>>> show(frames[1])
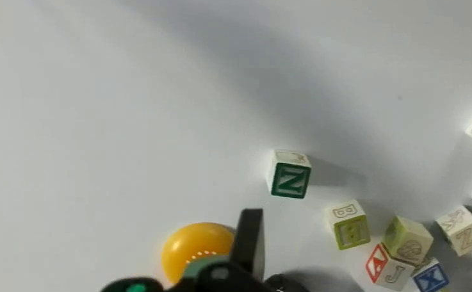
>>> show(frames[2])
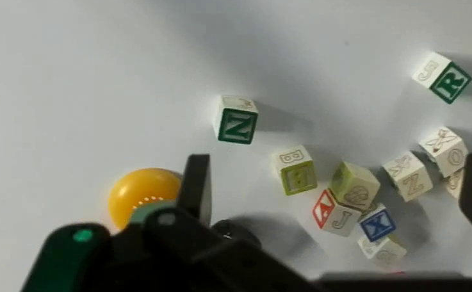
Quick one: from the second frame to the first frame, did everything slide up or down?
Down.
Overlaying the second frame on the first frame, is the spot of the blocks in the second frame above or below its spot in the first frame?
Above.
